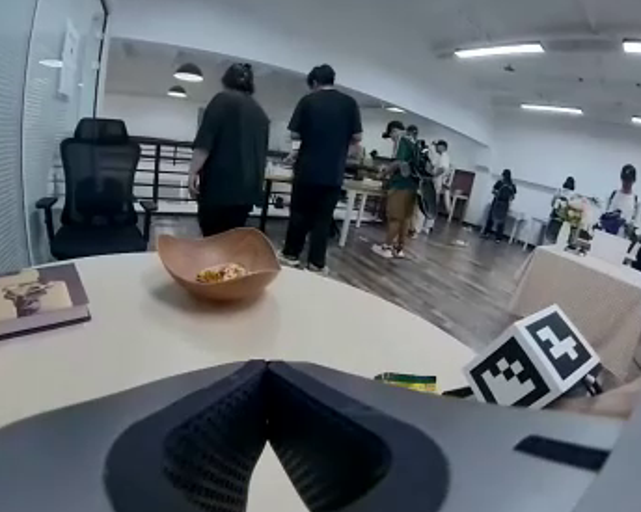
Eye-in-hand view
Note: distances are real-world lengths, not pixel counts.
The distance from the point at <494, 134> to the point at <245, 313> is 689.3 centimeters.
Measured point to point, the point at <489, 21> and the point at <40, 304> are 514.7 centimeters apart.
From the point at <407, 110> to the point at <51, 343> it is 510.6 centimeters.
